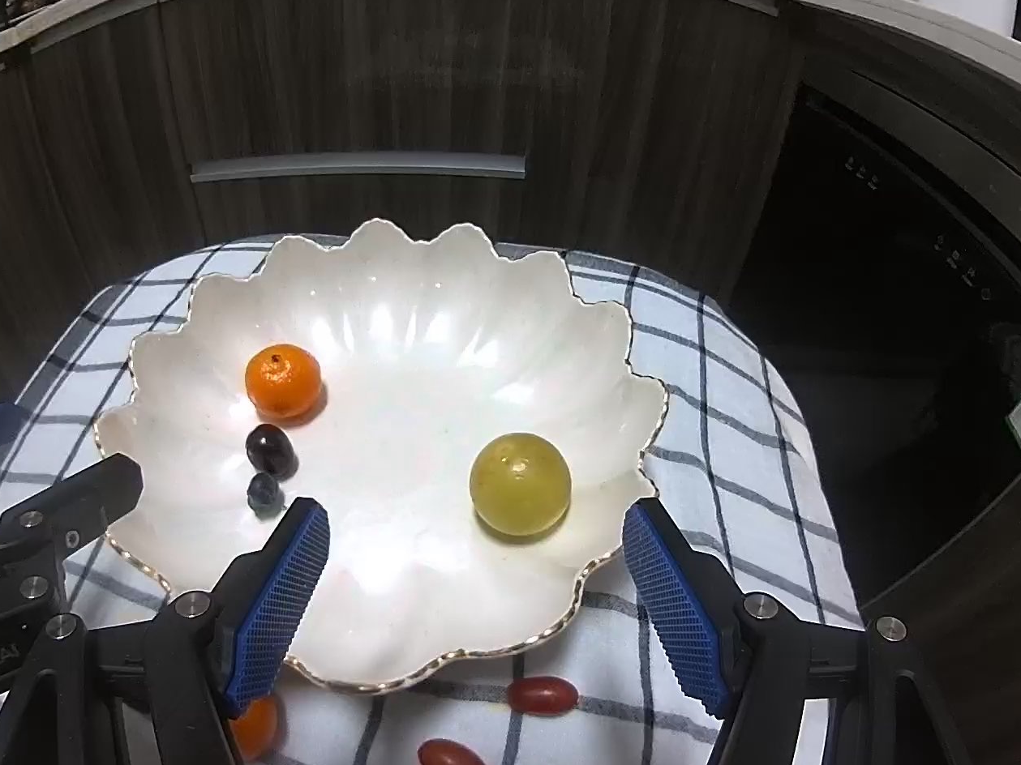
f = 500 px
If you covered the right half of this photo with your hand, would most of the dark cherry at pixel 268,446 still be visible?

yes

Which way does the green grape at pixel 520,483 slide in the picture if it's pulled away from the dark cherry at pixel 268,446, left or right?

right

